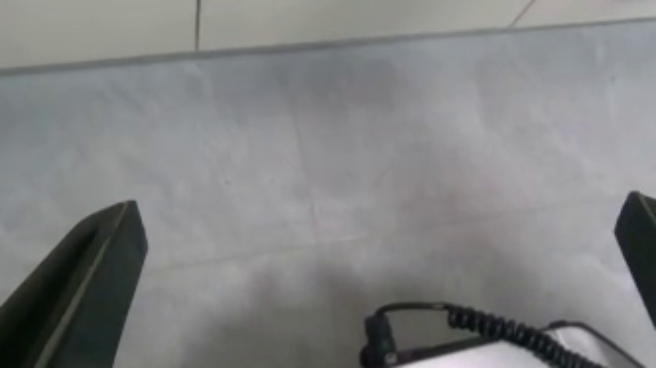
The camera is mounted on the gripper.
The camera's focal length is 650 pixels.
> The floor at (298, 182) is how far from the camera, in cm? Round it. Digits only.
81
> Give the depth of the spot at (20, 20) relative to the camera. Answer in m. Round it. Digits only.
0.58
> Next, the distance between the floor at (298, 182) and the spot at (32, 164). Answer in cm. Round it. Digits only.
31
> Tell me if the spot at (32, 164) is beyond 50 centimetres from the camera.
Yes
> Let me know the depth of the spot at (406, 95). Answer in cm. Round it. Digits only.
88
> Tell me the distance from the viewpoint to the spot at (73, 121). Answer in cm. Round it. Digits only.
77
